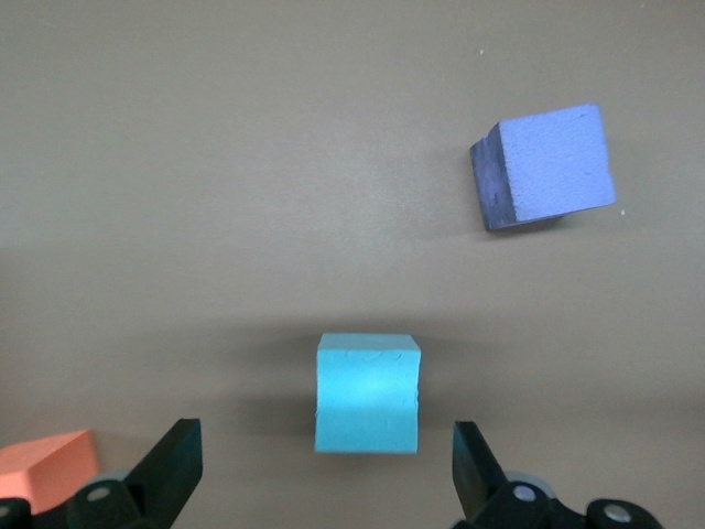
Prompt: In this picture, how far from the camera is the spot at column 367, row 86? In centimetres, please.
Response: 29.7 centimetres

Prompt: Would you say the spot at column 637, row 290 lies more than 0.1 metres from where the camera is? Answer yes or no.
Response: Yes

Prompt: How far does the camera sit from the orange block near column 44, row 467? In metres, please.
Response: 0.256 metres

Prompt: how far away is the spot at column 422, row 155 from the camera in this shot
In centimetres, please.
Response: 29.8 centimetres

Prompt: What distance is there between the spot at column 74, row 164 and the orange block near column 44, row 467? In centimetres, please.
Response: 19.7 centimetres

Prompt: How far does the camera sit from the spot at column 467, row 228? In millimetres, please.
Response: 299 millimetres

